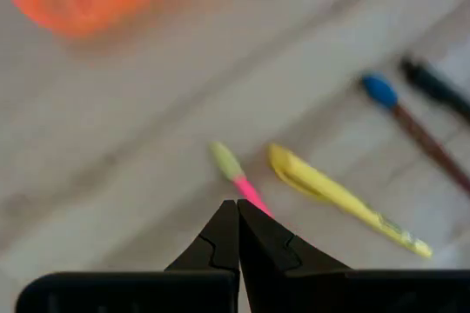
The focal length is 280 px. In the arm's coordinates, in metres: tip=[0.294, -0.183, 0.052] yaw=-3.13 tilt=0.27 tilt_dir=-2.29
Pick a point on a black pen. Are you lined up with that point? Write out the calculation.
Black pen: at (445, 83)
Going straight down, the gripper lands at: (206, 175)
Error right in the picture ≈ 0.158 m
Error up in the picture ≈ 0.056 m
Picture right, in the arm's axes = (cos(yaw), sin(yaw)) = (cos(-3.13), sin(-3.13)) = (-1.000, -0.012)
Picture up, in the arm's axes = (-sin(yaw), cos(yaw)) = (0.012, -1.000)
Move = error right · picture right + error up · picture up = 0.158 · (-1.000, -0.012) + 0.056 · (0.012, -1.000) = (-0.157, -0.058) m
New position = tip + move = (0.294, -0.183) + (-0.157, -0.058) = (0.137, -0.241) m
Length of the move = √((-0.157)² + (-0.058)²) = 0.167 m
Lined up (within 0.02 m)? 0.167 ≥ 0.02, so no
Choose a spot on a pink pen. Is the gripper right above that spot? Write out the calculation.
Pink pen: at (234, 169)
Going straight down, the gripper lands at: (206, 175)
Error right in the picture ≈ 0.017 m
Error up in the picture ≈ 0.004 m
Picture right, in the arm's axes = (cos(yaw), sin(yaw)) = (cos(-3.13), sin(-3.13)) = (-1.000, -0.012)
Picture up, in the arm's axes = (-sin(yaw), cos(yaw)) = (0.012, -1.000)
Move = error right · picture right + error up · picture up = 0.017 · (-1.000, -0.012) + 0.004 · (0.012, -1.000) = (-0.017, -0.004) m
New position = tip + move = (0.294, -0.183) + (-0.017, -0.004) = (0.277, -0.187) m
Length of the move = √((-0.017)² + (-0.004)²) = 0.017 m
Lined up (within 0.02 m)? 0.017 < 0.02, so yes
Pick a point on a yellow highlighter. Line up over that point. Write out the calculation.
Yellow highlighter: at (336, 198)
Going straight down, the gripper lands at: (206, 175)
Error right in the picture ≈ 0.084 m
Error up in the picture ≈ -0.017 m
Picture right, in the arm's axes = (cos(yaw), sin(yaw)) = (cos(-3.13), sin(-3.13)) = (-1.000, -0.012)
Picture up, in the arm's axes = (-sin(yaw), cos(yaw)) = (0.012, -1.000)
Move = error right · picture right + error up · picture up = 0.084 · (-1.000, -0.012) + (-0.017) · (0.012, -1.000) = (-0.084, 0.016) m
New position = tip + move = (0.294, -0.183) + (-0.084, 0.016) = (0.210, -0.167) m
Length of the move = √((-0.084)² + 0.016²) = 0.086 m
Lined up before moving (within 0.02 m)? 0.086 ≥ 0.02, so no
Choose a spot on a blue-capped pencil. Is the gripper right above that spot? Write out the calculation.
Blue-capped pencil: at (419, 130)
Going straight down, the gripper lands at: (206, 175)
Error right in the picture ≈ 0.145 m
Error up in the picture ≈ 0.025 m
Picture right, in the arm's axes = (cos(yaw), sin(yaw)) = (cos(-3.13), sin(-3.13)) = (-1.000, -0.012)
Picture up, in the arm's axes = (-sin(yaw), cos(yaw)) = (0.012, -1.000)
Move = error right · picture right + error up · picture up = 0.145 · (-1.000, -0.012) + 0.025 · (0.012, -1.000) = (-0.145, -0.027) m
New position = tip + move = (0.294, -0.183) + (-0.145, -0.027) = (0.149, -0.210) m
Length of the move = √((-0.145)² + (-0.027)²) = 0.147 m
Lined up (within 0.02 m)? 0.147 ≥ 0.02, so no
